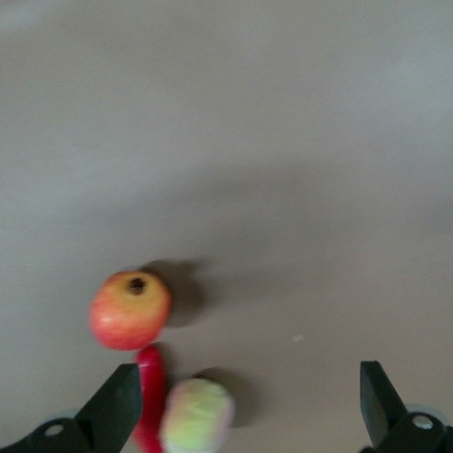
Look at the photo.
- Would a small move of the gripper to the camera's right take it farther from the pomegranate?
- Yes.
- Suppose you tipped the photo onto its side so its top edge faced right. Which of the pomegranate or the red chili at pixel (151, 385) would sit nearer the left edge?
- The red chili.
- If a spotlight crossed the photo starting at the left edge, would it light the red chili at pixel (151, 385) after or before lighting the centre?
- Before.
